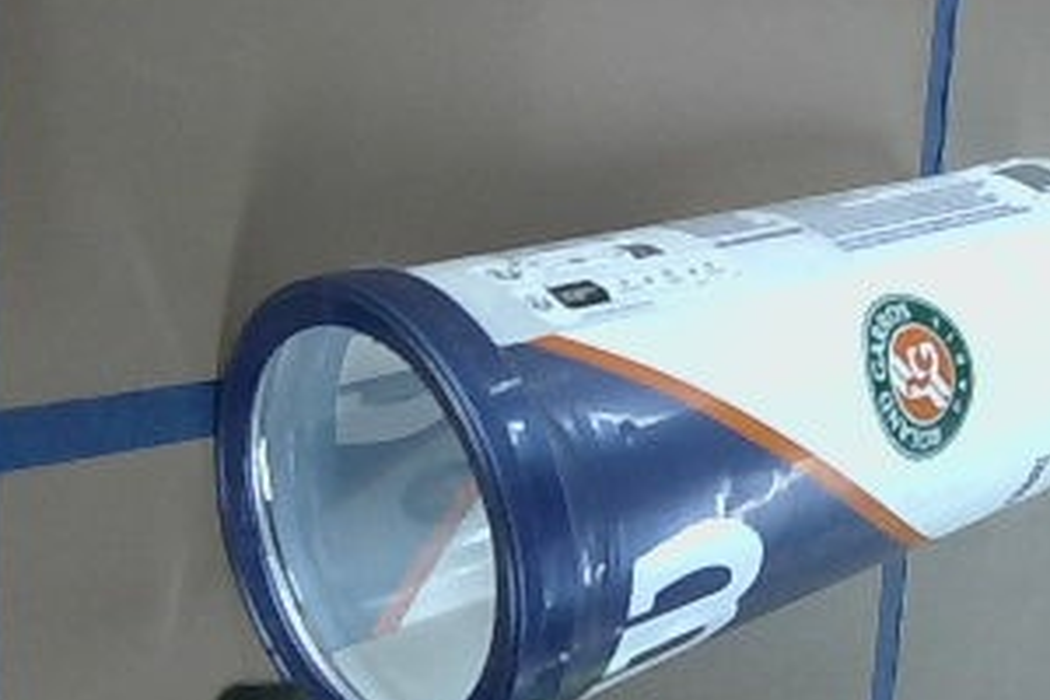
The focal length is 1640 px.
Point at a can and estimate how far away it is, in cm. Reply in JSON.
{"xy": [512, 474], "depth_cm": 22.7}
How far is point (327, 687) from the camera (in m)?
0.263
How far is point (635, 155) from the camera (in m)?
0.331
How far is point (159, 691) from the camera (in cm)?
27.3
